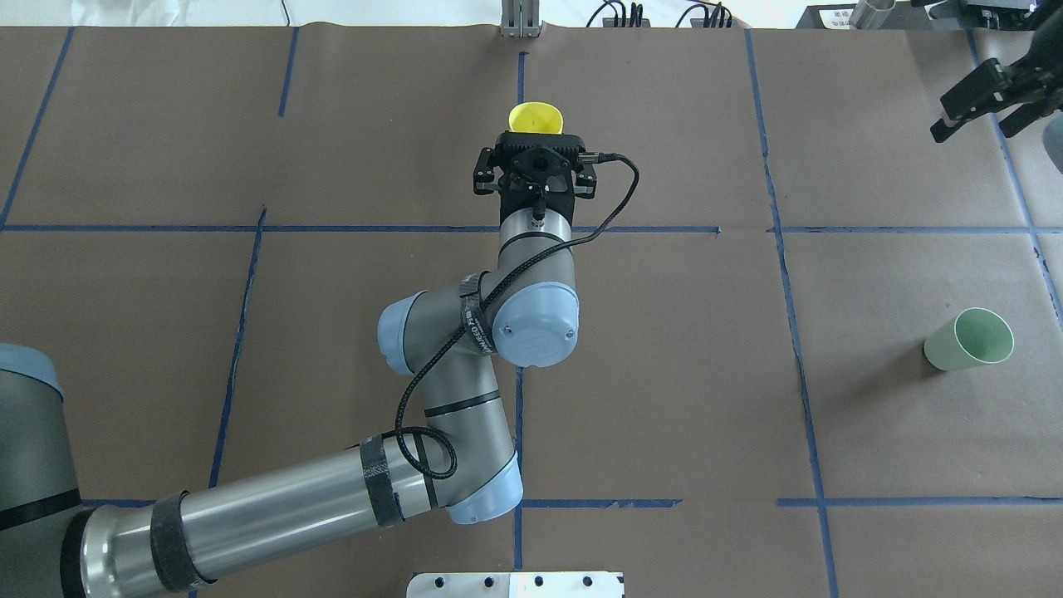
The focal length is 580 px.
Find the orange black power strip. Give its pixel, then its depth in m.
(610, 15), 1.149 m
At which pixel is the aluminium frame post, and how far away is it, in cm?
(519, 18), 99.1 cm
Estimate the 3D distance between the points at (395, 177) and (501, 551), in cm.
57.9
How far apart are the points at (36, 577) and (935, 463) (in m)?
0.97
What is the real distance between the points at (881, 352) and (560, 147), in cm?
59.0
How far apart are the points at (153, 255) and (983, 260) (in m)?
1.26
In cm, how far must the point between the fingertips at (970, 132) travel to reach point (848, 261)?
26.5
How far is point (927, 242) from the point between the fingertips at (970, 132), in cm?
28.7
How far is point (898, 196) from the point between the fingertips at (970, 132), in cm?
28.9
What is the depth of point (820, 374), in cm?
82.1
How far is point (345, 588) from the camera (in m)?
0.72
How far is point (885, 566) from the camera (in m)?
0.73
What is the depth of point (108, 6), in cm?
115.7
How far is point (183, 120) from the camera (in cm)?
96.9
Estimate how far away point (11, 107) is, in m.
0.97
